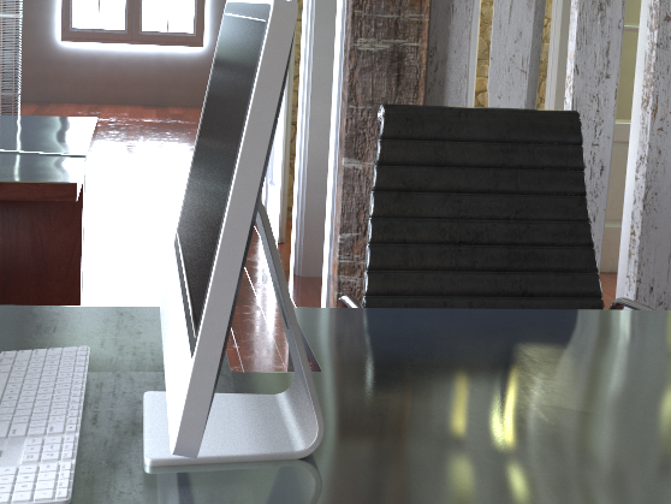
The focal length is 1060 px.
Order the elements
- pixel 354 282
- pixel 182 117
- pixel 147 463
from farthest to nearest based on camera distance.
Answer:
pixel 182 117
pixel 354 282
pixel 147 463

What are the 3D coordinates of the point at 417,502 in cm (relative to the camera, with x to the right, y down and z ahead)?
(8, 24, 108)

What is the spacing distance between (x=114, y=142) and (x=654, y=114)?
22.1 ft

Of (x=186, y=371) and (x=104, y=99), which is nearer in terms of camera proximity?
(x=186, y=371)

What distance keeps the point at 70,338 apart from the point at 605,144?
4.96 feet

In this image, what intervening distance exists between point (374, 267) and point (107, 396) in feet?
2.89

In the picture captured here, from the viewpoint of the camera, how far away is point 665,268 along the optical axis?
2.65 m

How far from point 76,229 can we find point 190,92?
8587 millimetres

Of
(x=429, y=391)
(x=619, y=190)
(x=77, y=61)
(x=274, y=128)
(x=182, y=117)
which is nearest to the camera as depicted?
(x=274, y=128)

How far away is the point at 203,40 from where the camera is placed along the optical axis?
11.7 meters

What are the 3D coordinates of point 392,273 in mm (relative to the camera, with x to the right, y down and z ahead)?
(110, 40, 2099)

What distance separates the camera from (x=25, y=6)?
11.4m

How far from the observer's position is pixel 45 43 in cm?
1152

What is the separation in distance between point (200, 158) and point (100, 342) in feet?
1.20

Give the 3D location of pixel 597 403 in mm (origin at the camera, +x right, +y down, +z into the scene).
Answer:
(327, 187, 1383)

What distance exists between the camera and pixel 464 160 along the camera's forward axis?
2.13 meters

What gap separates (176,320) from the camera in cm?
116

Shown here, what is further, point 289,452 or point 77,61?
point 77,61

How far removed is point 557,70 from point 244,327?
1977 mm

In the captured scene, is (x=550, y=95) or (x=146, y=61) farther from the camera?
(x=146, y=61)

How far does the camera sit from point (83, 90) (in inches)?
461

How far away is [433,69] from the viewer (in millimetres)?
2431

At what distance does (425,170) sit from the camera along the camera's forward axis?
2.13 metres
